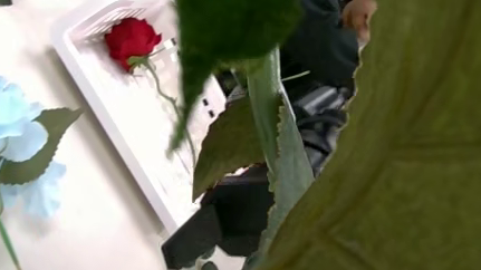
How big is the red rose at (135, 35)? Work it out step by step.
Actual span ≈ 8.0 cm
Edge pixels: (113, 58), (147, 23)
Apparent span = √((147 - 113)² + (58 - 23)²) = 49 px
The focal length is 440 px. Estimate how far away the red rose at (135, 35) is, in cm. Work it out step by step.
Distance from the camera = focal length × actual span / apparent span = 440 × 8.0 / 49 = 71.8 cm
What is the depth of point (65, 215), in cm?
49.9
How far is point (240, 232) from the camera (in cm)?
35.0
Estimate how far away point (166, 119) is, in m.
0.826
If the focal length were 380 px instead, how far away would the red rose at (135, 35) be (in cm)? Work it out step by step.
Distance from the camera = focal length × actual span / apparent span = 380 × 8.0 / 49 = 62.0 cm
